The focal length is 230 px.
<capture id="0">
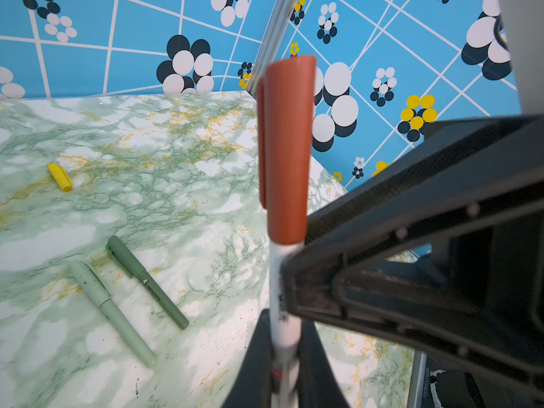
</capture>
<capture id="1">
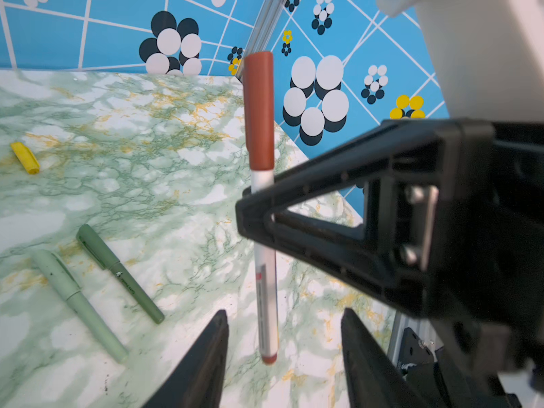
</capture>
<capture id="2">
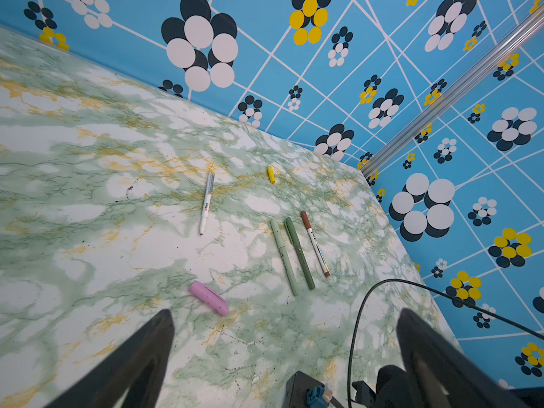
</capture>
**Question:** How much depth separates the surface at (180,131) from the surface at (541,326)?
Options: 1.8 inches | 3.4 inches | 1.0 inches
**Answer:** 3.4 inches

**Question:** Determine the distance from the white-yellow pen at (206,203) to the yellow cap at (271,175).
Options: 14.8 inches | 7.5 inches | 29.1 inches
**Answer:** 7.5 inches

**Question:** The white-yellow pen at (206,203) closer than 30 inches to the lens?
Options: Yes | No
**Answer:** Yes

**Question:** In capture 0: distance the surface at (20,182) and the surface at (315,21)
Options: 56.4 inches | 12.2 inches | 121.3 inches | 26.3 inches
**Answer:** 26.3 inches

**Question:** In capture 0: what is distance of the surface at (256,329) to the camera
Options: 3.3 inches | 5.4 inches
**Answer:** 3.3 inches

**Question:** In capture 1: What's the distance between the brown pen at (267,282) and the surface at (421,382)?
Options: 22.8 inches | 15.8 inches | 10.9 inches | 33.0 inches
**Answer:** 15.8 inches

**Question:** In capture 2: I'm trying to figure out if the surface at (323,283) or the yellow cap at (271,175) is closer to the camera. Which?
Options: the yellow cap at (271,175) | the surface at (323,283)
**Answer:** the surface at (323,283)

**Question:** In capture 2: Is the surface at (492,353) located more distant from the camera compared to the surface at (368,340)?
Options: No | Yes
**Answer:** Yes

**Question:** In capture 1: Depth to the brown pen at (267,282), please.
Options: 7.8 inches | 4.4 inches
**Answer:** 4.4 inches

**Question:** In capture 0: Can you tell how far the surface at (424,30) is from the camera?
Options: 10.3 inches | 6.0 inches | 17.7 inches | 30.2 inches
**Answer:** 17.7 inches

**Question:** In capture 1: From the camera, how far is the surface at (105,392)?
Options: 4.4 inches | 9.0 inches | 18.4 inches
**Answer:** 9.0 inches

